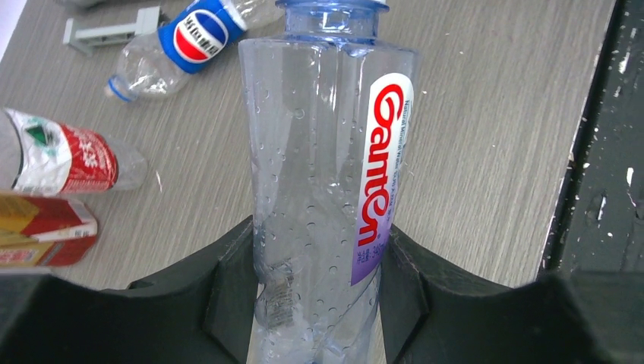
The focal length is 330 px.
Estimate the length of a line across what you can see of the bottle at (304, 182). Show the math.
Physical span ~ 4.5 cm
Edges: (252, 182), (399, 182)
Span in pixels = 399 - 252 = 147 px
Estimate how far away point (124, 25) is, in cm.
38.3
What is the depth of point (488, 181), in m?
0.279
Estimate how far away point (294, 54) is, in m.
0.079
